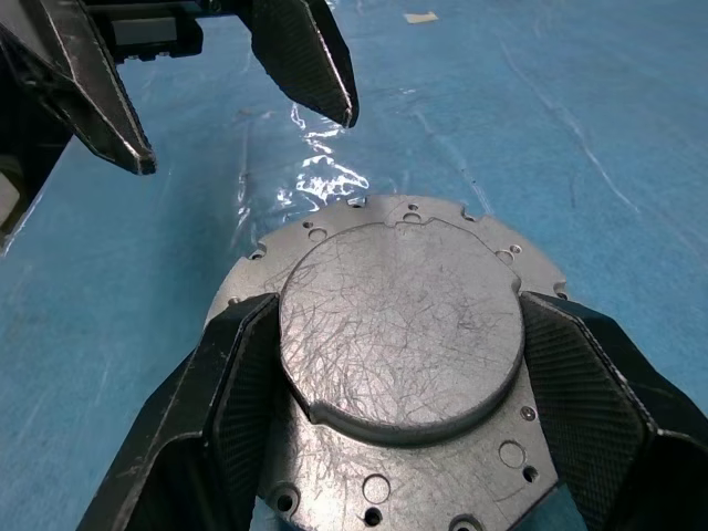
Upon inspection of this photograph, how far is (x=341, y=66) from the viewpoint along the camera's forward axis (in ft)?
0.351

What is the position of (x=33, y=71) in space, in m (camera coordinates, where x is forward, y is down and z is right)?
(0.088, -0.040, -0.064)

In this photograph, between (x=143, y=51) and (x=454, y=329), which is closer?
(x=454, y=329)

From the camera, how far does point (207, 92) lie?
0.313m

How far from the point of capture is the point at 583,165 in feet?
0.665

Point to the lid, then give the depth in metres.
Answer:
[399, 322], 0.095 metres

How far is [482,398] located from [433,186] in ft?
0.455

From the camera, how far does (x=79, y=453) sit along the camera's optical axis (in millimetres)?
139

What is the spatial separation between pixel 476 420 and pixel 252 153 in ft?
0.676

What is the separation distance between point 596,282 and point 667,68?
0.609ft

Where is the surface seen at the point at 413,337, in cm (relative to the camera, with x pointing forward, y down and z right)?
(9.2, 1.4, 1.3)

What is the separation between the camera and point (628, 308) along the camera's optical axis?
0.148m

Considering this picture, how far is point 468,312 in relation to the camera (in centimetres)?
9.6

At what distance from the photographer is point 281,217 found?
0.205m

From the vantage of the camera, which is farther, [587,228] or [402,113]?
[402,113]

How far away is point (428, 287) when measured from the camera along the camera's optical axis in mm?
101

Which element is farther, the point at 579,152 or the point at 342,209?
the point at 579,152

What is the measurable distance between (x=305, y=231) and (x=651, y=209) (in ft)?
0.485
